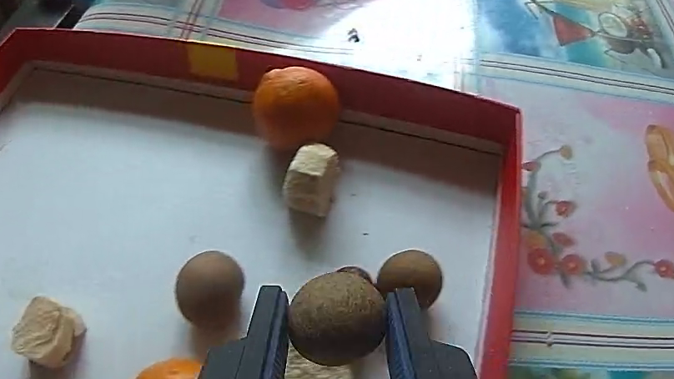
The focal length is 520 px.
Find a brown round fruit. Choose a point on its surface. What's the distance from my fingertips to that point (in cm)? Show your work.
Where the fingertips would meet: pixel (333, 318), depth ≈ 13.1 cm
Brown round fruit: pixel (338, 314), depth ≈ 11.2 cm
Forward = object depth - fingertip depth = 11.2 - 13.1 = -1.9 cm
Right of the fingertips ≈ 0.1 cm
Down from the fingertips ≈ -0.6 cm
Total distance = √(forward² + right² + down²) = √((-1.9)² + 0.1² + (-0.6)²) = 2.0 cm
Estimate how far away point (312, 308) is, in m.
0.11
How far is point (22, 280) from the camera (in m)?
0.18
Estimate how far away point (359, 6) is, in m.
0.29
